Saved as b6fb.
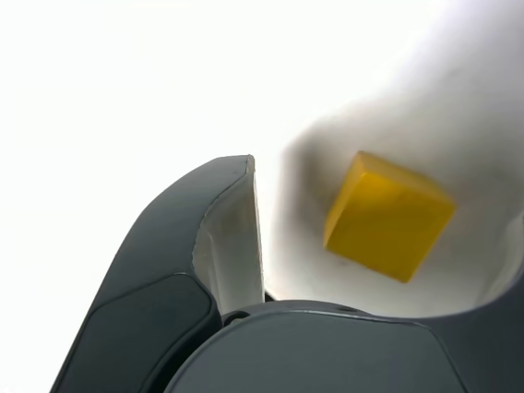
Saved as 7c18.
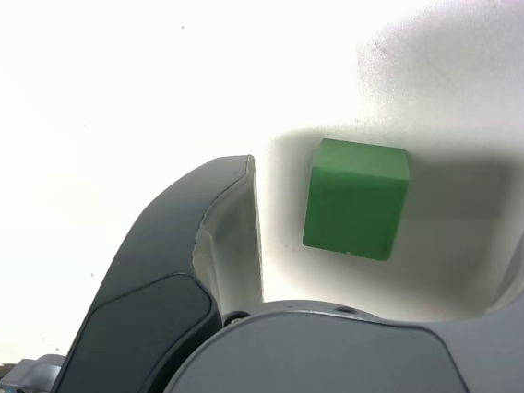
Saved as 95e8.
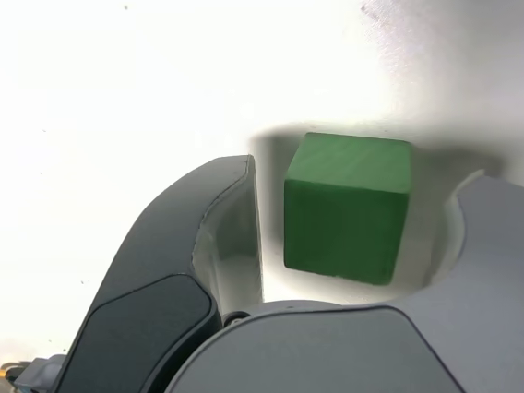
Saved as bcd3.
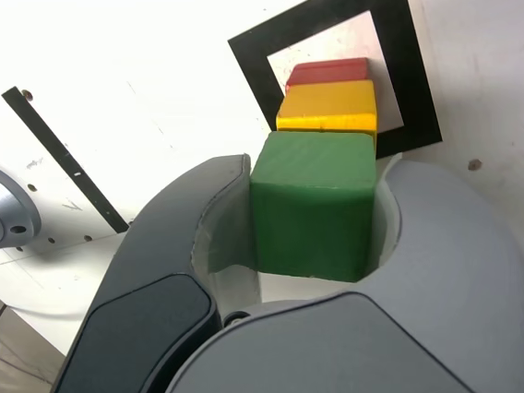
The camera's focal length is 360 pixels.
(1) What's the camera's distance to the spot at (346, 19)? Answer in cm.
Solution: 19.4 centimeters.
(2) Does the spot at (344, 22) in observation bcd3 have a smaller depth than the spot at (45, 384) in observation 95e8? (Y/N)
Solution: Y.
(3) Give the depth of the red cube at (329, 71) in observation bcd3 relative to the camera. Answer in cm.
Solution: 19.2 centimeters.
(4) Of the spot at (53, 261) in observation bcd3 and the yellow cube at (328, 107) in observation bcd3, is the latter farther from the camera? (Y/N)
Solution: N.
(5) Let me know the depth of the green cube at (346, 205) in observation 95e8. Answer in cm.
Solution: 11.6 centimeters.
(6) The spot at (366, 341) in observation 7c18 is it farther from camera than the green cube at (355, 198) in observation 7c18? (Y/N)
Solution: N.
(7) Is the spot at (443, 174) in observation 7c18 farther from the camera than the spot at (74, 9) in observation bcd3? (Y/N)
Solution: N.
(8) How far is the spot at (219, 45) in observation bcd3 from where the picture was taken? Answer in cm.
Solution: 21.6 centimeters.
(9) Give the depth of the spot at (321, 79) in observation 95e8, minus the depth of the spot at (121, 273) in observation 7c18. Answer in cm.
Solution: 6.1 centimeters.
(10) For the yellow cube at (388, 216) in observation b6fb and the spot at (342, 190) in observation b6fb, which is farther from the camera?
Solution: The spot at (342, 190) in observation b6fb.
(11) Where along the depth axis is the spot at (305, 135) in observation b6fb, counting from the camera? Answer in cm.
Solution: 18.7 centimeters.
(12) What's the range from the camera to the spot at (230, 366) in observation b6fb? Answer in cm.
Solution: 5.6 centimeters.
